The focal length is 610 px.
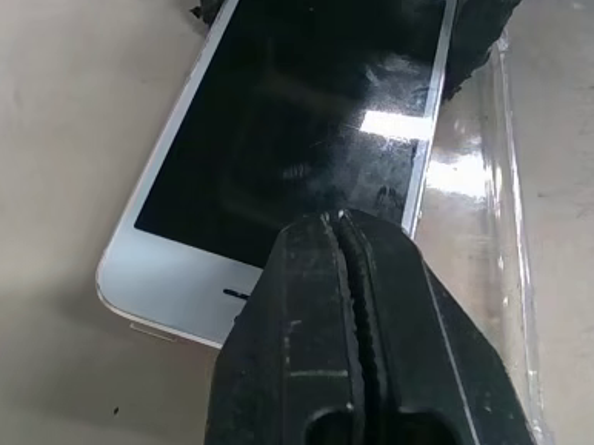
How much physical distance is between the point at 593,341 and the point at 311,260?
0.266 ft

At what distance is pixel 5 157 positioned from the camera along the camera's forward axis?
0.135 metres

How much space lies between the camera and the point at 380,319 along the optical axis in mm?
66

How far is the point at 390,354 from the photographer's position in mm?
63

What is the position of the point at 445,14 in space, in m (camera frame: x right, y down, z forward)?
(0.038, -0.054, 0.157)

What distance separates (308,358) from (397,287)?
1.5 cm

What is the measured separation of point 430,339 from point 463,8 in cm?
10.3

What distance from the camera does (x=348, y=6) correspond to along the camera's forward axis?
0.151 m

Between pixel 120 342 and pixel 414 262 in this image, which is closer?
pixel 414 262

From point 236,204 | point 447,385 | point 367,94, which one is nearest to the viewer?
point 447,385

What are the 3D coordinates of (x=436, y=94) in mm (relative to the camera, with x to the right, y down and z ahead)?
(32, -30, 142)

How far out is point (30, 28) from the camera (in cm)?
15.5

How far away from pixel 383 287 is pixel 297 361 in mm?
15

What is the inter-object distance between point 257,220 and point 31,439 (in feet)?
0.187

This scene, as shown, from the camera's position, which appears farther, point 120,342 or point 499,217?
point 499,217

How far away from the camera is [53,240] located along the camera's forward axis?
0.126m

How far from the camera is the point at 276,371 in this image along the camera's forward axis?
61mm

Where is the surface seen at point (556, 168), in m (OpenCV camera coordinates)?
(0.062, -0.013, 0.147)

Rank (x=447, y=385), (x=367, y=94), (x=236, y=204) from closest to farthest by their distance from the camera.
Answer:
(x=447, y=385), (x=236, y=204), (x=367, y=94)

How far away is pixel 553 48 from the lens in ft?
0.546

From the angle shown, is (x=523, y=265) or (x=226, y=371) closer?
(x=226, y=371)

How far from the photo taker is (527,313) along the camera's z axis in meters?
0.128

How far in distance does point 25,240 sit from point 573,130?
132 mm
